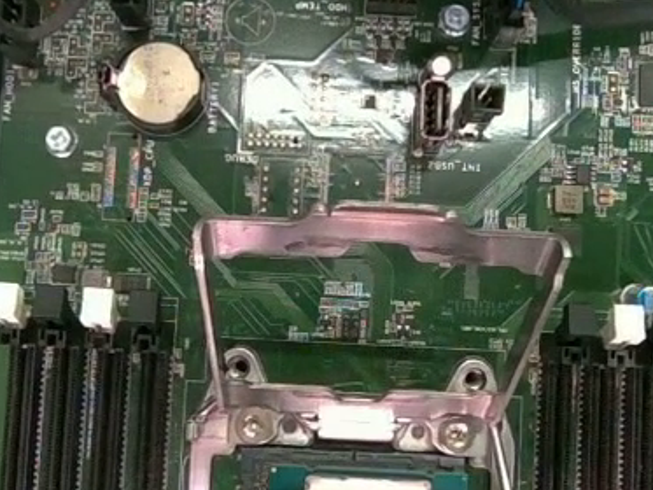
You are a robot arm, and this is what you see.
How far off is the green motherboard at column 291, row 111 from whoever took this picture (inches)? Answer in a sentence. The camera is separated from the green motherboard at column 291, row 111 by 6.7 inches.
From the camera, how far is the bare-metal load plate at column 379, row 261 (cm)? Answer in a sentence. The range from the camera to the bare-metal load plate at column 379, row 261 is 16.7 centimetres.
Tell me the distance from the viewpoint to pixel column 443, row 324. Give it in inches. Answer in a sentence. Pixel column 443, row 324 appears at a camera distance of 6.5 inches.
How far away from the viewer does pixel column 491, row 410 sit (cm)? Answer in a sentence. Pixel column 491, row 410 sits 15.9 centimetres from the camera.
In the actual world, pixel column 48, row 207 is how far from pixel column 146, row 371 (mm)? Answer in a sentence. The Euclidean distance from pixel column 48, row 207 to pixel column 146, row 371 measures 47 millimetres.
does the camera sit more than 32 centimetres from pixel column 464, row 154 no
